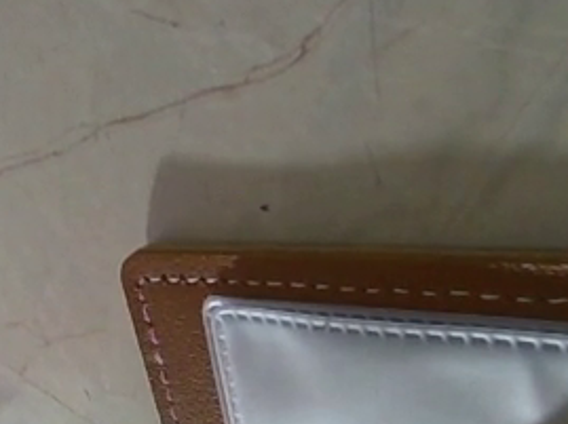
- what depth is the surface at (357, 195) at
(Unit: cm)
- Approx. 8.6cm
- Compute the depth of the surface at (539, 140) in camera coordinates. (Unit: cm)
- Approx. 7.3cm
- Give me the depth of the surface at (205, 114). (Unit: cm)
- Approx. 9.2cm
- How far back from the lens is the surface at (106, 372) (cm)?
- Approx. 12.4cm
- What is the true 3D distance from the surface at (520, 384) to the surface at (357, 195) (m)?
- Approx. 0.024m
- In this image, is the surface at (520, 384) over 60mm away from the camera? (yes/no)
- Yes
